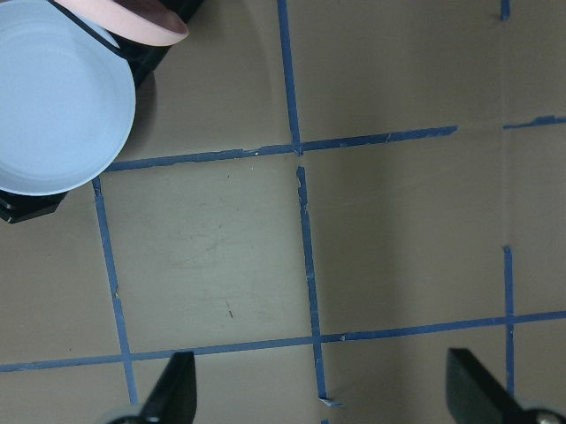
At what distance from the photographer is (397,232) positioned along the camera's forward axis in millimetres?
490

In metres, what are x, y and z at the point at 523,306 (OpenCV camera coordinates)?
(0.293, 0.114, 0.504)

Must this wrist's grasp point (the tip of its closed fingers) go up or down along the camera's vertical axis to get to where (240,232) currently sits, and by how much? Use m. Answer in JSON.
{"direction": "up", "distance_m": 0.034}

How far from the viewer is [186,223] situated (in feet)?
1.614

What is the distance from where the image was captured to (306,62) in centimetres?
45.9

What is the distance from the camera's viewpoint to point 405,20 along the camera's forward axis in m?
0.450

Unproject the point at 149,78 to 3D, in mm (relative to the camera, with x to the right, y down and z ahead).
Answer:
(-154, -154, 465)

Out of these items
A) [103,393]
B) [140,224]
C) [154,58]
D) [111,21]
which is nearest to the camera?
[111,21]

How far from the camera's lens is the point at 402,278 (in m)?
0.500

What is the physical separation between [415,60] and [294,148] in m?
0.165

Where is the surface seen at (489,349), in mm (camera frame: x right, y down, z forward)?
(256, 171, 514)

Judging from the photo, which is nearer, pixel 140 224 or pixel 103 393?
pixel 140 224

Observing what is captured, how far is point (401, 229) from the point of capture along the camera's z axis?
1.606 ft

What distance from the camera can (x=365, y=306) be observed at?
0.507 meters

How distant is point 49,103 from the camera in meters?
0.459

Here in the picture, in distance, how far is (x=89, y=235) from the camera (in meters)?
0.496

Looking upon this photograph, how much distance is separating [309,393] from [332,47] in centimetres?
42.4

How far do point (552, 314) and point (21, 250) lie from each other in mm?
657

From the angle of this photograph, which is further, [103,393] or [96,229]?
[103,393]

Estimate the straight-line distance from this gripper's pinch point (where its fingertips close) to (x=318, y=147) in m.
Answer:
0.343

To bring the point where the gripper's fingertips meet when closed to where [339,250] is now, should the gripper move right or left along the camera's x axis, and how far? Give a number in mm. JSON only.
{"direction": "right", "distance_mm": 53}

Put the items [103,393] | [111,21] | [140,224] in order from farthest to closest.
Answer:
[103,393]
[140,224]
[111,21]

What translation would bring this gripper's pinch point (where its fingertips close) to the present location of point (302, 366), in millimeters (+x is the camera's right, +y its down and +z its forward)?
(10, 137, 361)

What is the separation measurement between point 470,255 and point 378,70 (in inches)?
9.63

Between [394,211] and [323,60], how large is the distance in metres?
0.192

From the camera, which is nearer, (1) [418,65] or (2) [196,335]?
(1) [418,65]

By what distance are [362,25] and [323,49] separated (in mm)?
50
